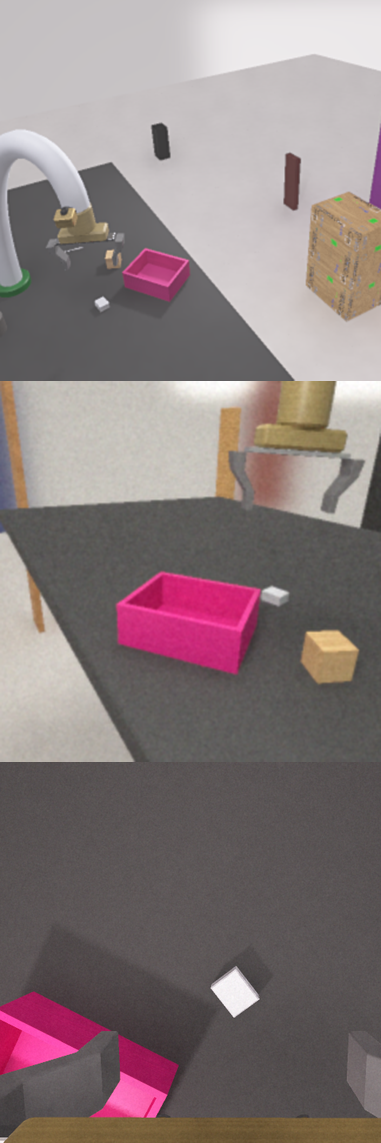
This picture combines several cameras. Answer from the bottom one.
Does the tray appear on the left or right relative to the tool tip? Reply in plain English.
Easy: left.
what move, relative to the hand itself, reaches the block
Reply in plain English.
0.2 cm right, 0.0 cm up and 11.2 cm forward, gripper frame.
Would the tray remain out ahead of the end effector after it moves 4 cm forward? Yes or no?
Yes
